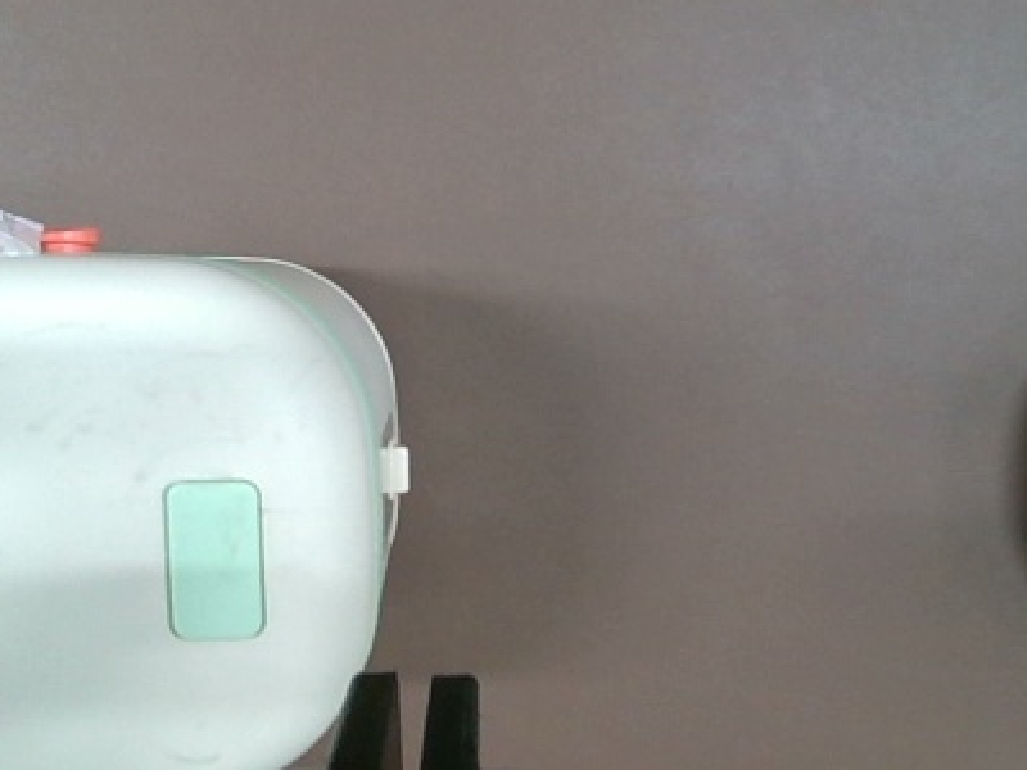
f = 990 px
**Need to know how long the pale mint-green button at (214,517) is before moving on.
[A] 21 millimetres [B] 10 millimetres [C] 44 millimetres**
C

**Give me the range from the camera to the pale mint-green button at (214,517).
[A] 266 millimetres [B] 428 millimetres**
A

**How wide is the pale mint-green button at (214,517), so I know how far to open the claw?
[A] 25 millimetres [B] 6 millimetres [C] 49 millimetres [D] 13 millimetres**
A

